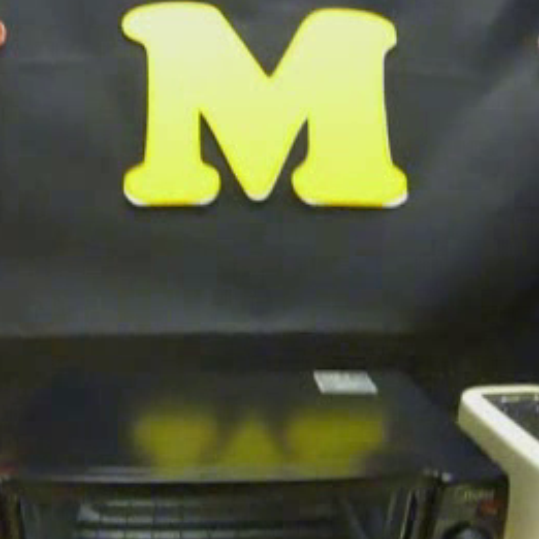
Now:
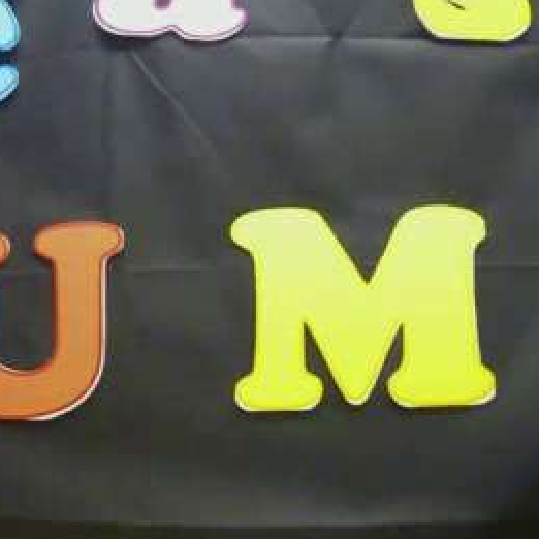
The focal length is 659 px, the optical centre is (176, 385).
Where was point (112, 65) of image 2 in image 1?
out of view
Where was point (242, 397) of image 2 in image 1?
[132, 189]
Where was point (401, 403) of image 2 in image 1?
[306, 200]
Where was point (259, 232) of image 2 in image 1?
[152, 25]
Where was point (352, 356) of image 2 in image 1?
[252, 148]
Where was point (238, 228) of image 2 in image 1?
[130, 21]
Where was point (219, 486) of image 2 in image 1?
[107, 289]
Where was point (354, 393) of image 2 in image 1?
[254, 187]
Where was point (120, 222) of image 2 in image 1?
[2, 16]
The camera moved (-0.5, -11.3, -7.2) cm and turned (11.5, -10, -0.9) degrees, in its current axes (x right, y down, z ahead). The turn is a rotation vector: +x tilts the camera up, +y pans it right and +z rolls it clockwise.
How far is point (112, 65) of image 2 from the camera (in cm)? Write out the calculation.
In image 1: out of view, so can't triangulate
Depth ≈ 85.0 cm
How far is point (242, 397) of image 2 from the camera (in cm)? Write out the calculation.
In image 1: (132, 189)
Lens distortion: too large to triangulate
Depth ≈ 82.7 cm
